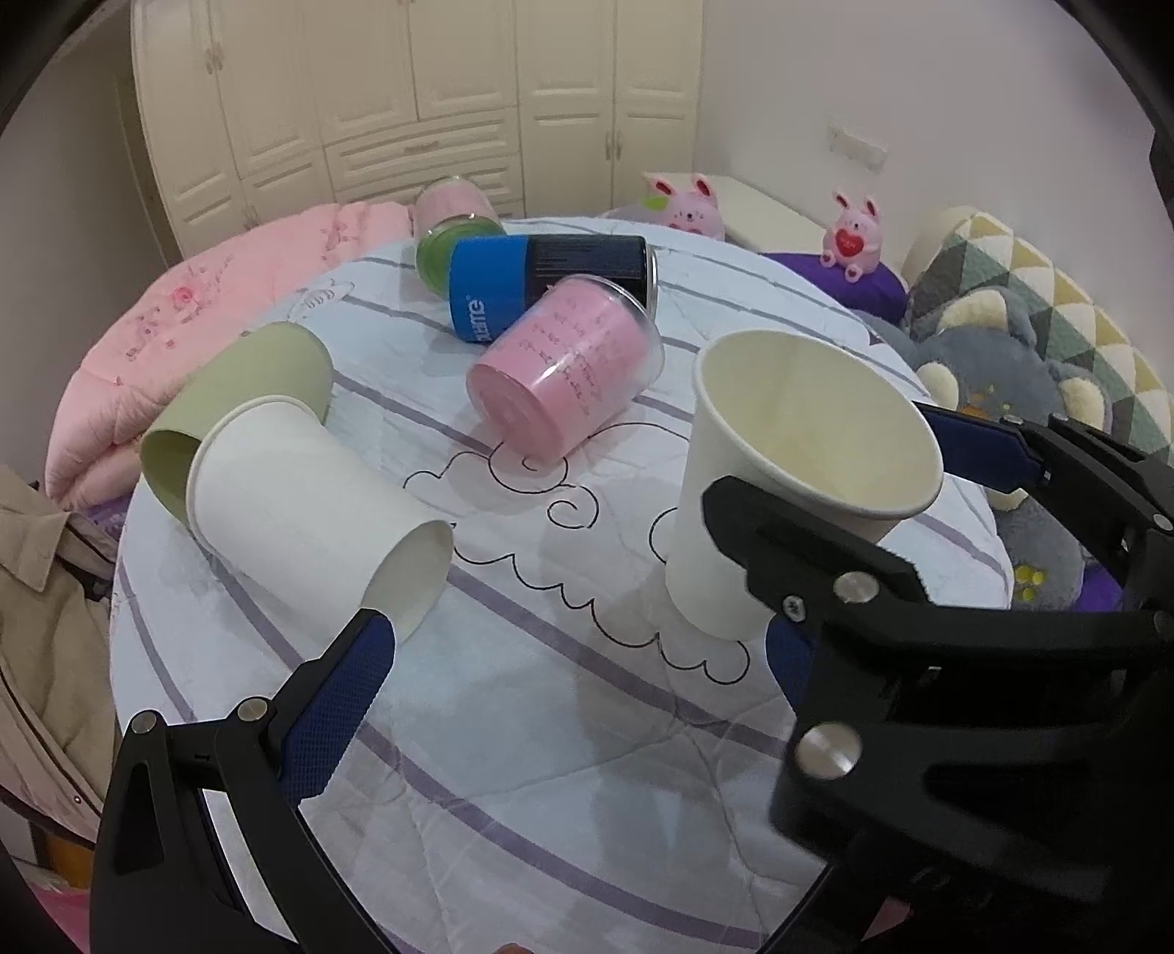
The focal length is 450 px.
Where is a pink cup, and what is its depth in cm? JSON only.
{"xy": [577, 359], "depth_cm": 17.3}
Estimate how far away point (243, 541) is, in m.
0.117
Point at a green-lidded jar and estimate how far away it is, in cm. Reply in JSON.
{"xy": [454, 210], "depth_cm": 25.8}
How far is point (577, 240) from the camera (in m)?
0.220
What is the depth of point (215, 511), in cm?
11.7
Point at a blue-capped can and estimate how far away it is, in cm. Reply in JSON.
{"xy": [499, 276], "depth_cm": 21.6}
